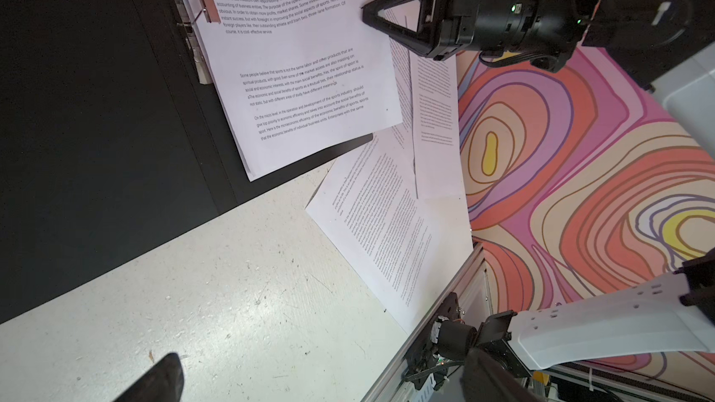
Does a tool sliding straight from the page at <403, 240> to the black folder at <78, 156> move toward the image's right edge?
No.
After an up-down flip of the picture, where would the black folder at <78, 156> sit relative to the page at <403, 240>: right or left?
Left.
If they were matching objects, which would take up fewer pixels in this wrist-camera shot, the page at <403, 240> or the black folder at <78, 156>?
The page.
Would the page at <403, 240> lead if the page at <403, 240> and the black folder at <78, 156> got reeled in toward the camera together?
No.
